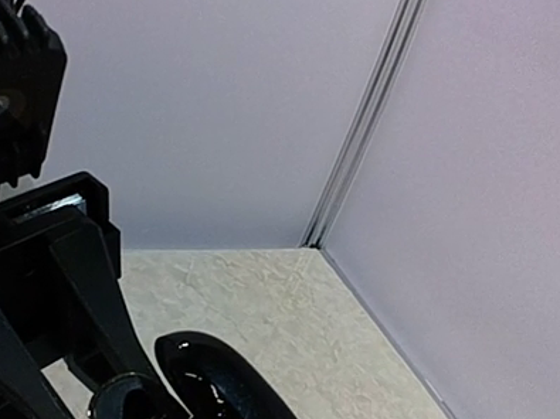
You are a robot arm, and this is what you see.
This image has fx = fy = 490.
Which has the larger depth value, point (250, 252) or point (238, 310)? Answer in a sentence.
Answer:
The more distant is point (250, 252).
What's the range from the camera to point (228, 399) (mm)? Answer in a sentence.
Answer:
Its depth is about 106 millimeters.
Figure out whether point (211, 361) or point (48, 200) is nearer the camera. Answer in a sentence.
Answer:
That's point (211, 361).
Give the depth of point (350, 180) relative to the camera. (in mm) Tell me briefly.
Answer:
Depth: 898 millimeters.
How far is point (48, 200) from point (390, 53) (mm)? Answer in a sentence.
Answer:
I'd say 734 millimeters.
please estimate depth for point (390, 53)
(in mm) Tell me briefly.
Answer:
About 790 millimeters from the camera.
